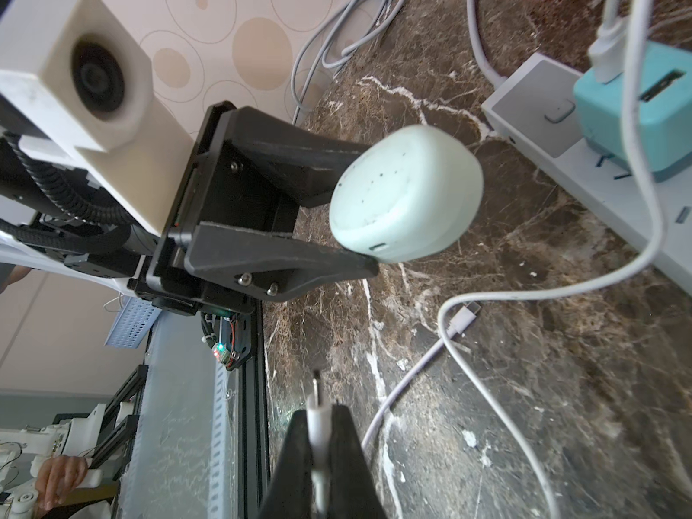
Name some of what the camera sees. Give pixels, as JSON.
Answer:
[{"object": "white cable plug", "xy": [316, 404]}]

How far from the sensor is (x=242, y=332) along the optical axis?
412 mm

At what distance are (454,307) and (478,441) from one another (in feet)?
0.265

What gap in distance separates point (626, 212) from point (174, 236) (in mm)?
216

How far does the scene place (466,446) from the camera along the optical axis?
0.627 feet

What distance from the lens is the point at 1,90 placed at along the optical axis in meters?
0.066

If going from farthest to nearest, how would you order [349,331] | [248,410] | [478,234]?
[248,410], [349,331], [478,234]

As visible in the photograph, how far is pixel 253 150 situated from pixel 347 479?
5.02 inches

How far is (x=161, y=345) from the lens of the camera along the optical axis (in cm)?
69.3

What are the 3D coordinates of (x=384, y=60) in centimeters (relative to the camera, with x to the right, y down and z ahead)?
(5.0, -25.0, 39.7)

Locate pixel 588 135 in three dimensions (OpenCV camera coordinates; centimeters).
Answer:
(12.1, -5.8, 15.7)

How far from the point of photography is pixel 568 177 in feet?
0.571

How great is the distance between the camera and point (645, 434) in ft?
0.481

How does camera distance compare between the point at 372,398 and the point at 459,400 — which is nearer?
the point at 459,400

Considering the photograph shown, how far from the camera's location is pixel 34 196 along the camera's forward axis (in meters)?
0.135

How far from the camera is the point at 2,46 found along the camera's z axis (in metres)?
0.063

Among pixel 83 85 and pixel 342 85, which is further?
pixel 342 85

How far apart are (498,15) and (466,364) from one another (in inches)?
11.67
